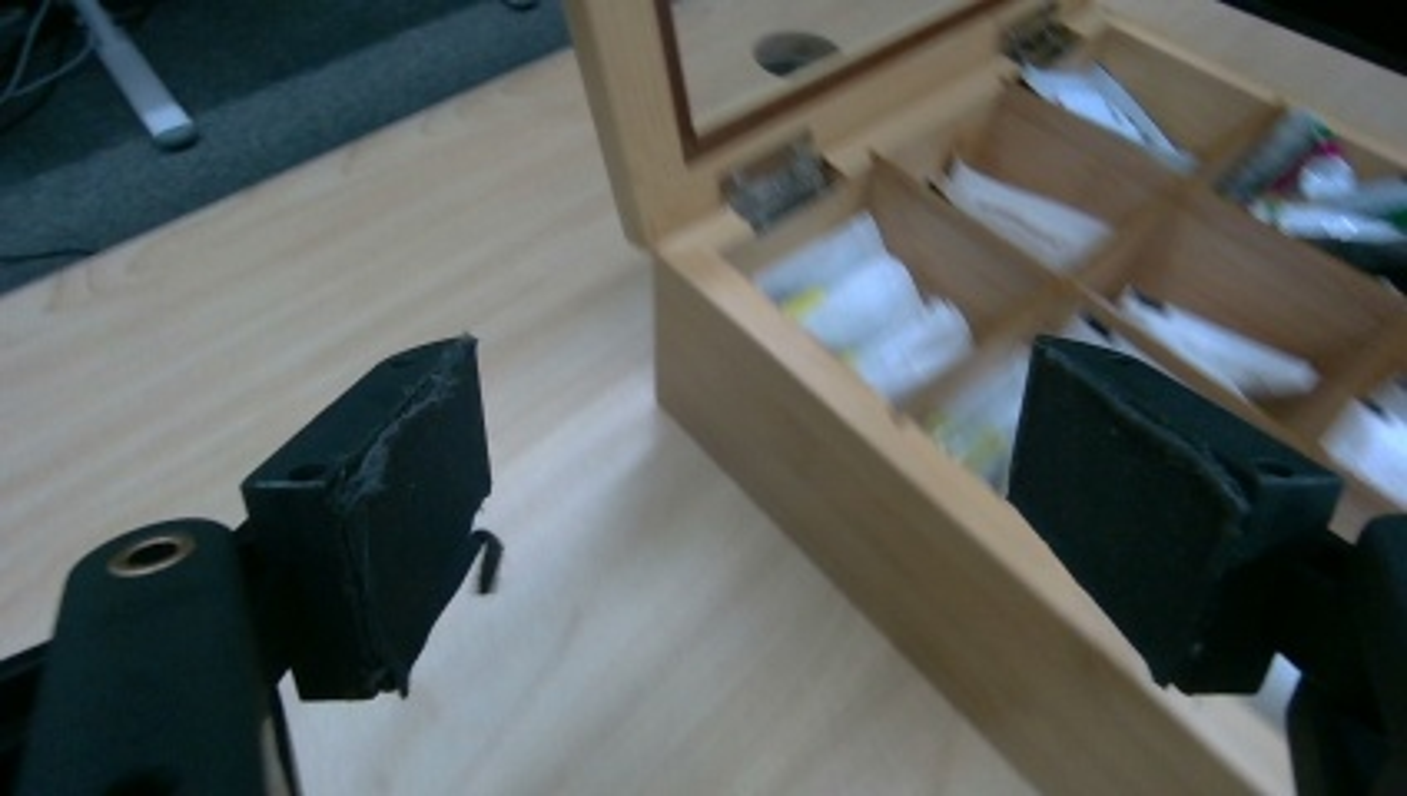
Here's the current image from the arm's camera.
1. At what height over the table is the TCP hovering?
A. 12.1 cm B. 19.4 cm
A
